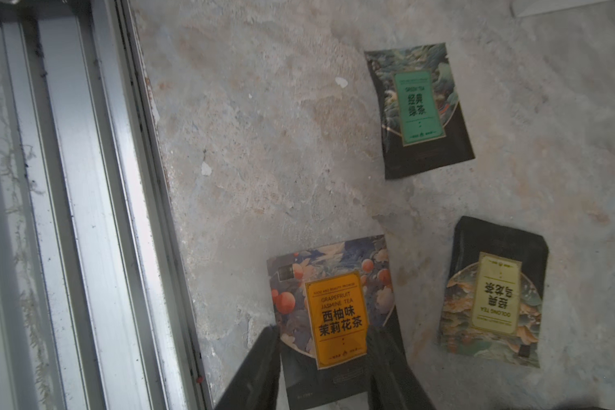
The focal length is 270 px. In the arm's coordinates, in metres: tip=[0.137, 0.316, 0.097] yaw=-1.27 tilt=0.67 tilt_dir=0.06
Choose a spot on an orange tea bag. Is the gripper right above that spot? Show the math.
Orange tea bag: at (336, 303)
Going straight down, the gripper lands at: (300, 292)
Error right in the image ≈ 0.024 m
Error up in the image ≈ -0.007 m
Image right, in the arm's axes = (cos(yaw), sin(yaw)) = (cos(-1.27), sin(-1.27)) = (0.296, -0.955)
Image up, in the arm's axes = (-sin(yaw), cos(yaw)) = (0.955, 0.296)
Move = error right × image right + error up × image up = 0.024 × (0.296, -0.955) + (-0.007) × (0.955, 0.296) = (0.000, -0.025) m
Target = tip + move = (0.137, 0.316) + (0.000, -0.025) = (0.137, 0.291) m
Length of the move = √(0.000² + (-0.025)²) = 0.025 m
Lined up (within 0.02 m)? 0.025 ≥ 0.02, so no
